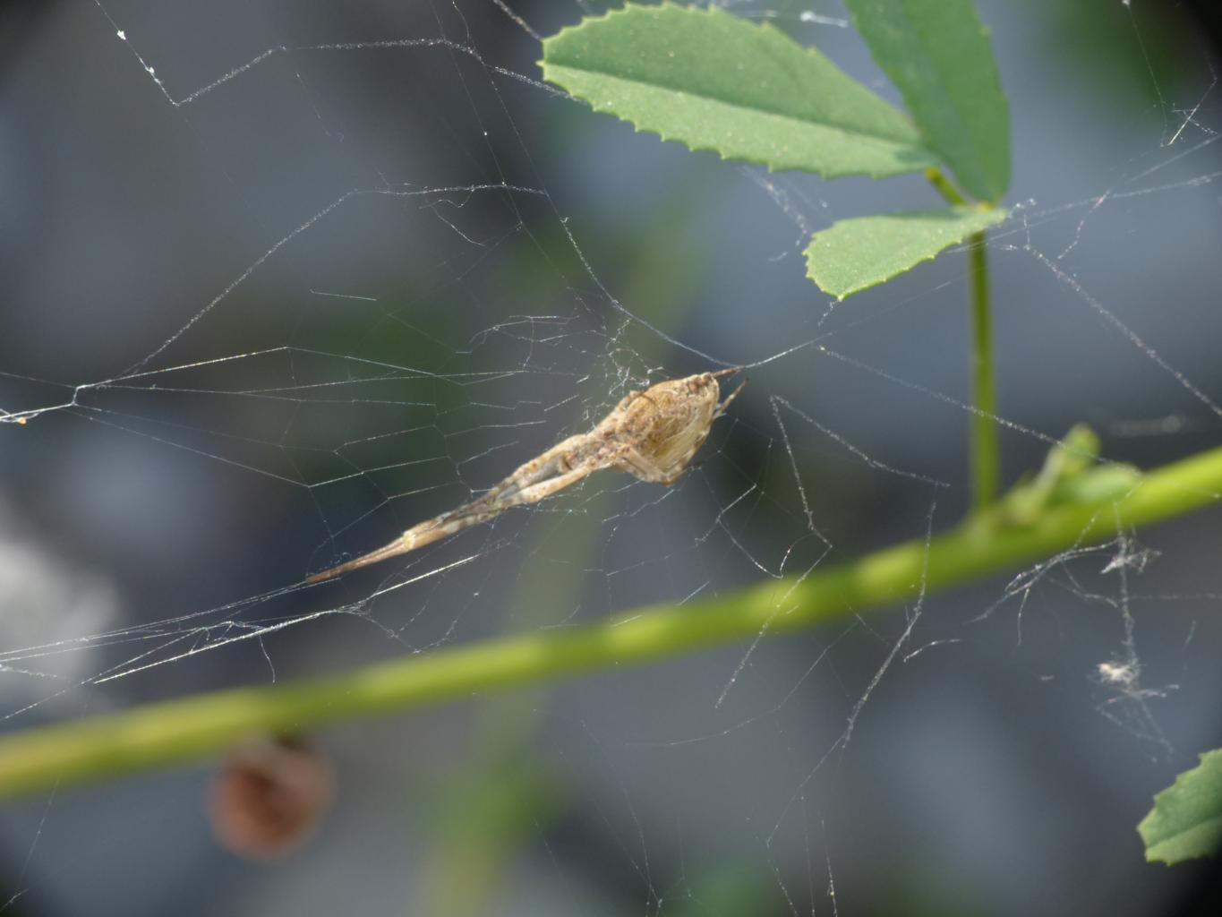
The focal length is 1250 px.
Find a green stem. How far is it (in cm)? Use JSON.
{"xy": [979, 362], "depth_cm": 3.3}
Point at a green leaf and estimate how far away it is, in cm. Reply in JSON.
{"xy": [887, 246], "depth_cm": 2.9}
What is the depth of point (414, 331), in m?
0.049
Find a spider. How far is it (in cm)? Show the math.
Position in the image: (610, 444)
Edges: (305, 579), (742, 389)
Size in pixels = sqrt((742 - 305)**2 + (579 - 389)**2) = 477 px
Physical size ~ 1.4 cm
Depth = focal length * physical size / size in pixels = 1250 * 1.4 / 477 = 3.7 cm
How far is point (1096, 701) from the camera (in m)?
0.053
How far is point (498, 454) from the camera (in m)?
0.049
